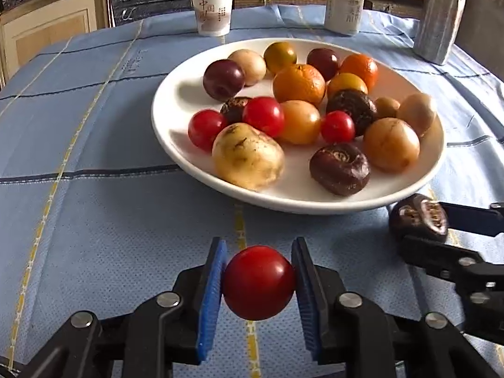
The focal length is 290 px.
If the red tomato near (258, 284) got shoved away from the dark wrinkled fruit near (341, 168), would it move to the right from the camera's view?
no

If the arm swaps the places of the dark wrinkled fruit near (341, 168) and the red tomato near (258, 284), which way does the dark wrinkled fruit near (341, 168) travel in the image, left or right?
left

